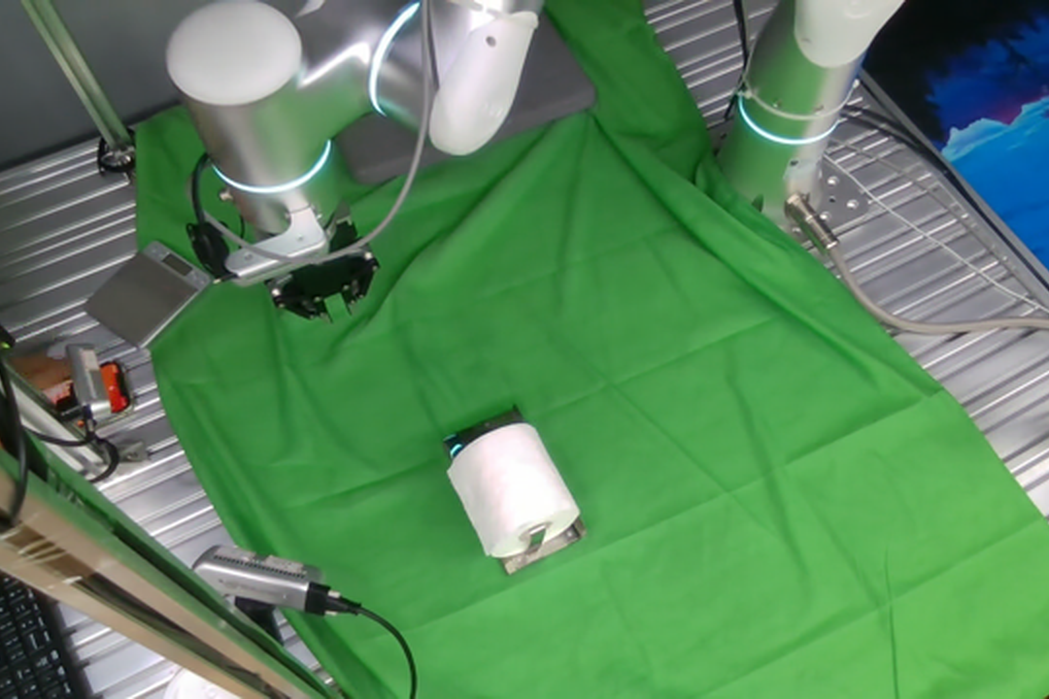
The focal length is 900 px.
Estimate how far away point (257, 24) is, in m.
0.62
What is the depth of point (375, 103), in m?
0.73
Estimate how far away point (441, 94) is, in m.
0.68
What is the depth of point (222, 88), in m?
0.63
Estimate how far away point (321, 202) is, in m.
0.79
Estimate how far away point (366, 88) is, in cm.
70.8
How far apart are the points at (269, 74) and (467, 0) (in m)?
0.15
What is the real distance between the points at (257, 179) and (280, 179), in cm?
1.8
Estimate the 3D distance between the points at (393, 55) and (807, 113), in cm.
54.5
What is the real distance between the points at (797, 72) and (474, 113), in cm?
45.6
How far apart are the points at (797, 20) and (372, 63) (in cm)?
46.8
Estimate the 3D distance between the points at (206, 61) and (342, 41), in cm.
10.7
